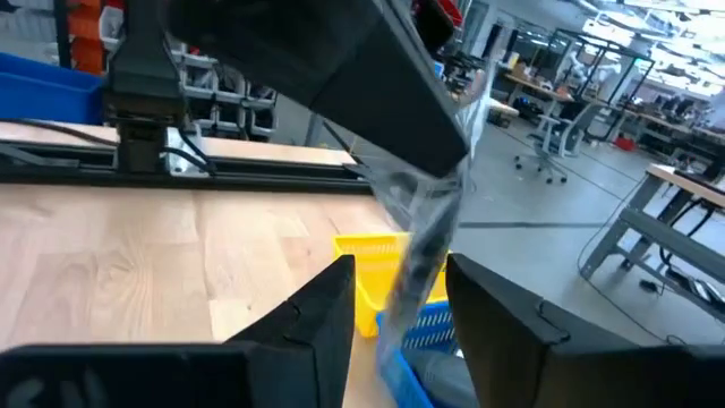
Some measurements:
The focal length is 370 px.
Q1. How far in front of the tool tip does the yellow plastic bin @ (376, 248) sit along the gripper's pointing direction, ignoring sideways offset?
A1. ~30.3 centimeters

